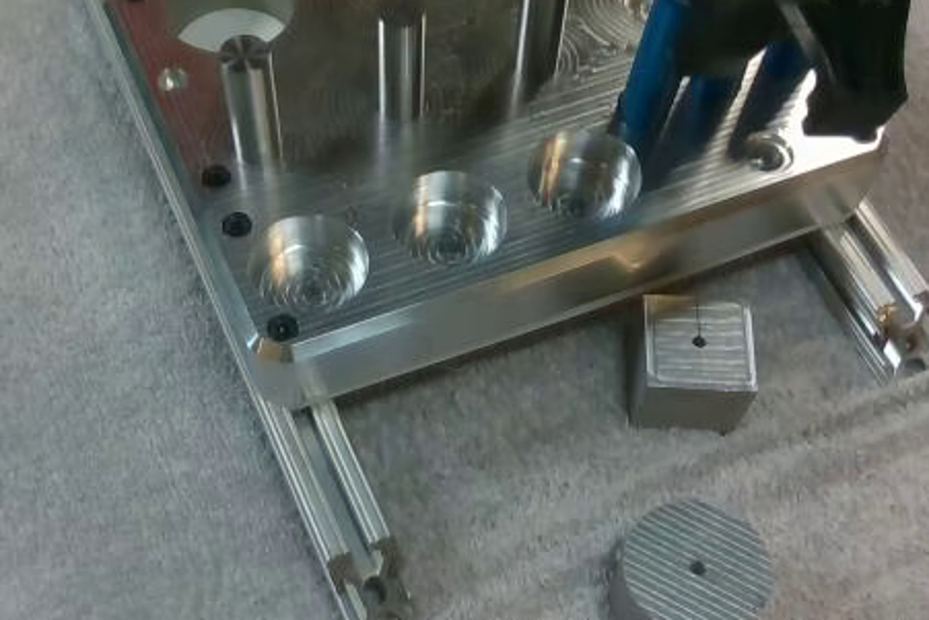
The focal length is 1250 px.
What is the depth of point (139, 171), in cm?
51.1
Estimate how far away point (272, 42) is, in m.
0.468
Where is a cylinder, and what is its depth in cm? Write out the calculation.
Pixel: (246, 58)
Opposite edges: (242, 35), (257, 164)
Size in pixels = √((257 - 242)² + (164 - 35)²) = 130 px
Real size ≈ 4.5 cm
Depth = focal length · real size / size in pixels = 1250 · 4.5 / 130 = 43.3 cm
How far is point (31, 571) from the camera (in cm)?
43.3
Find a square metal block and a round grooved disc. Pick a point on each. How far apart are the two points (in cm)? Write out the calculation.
Square metal block: pixel (695, 365), depth ≈ 44.3 cm
Round grooved disc: pixel (695, 573), depth ≈ 40.8 cm
Offset in the image plane ≈ 7.2 cm
Depth offset = 44.3 - 40.8 = 3.5 cm
Distance = √(offset in the image plane² + depth offset²) = √(7.2² + 3.5²) = 8.0 cm
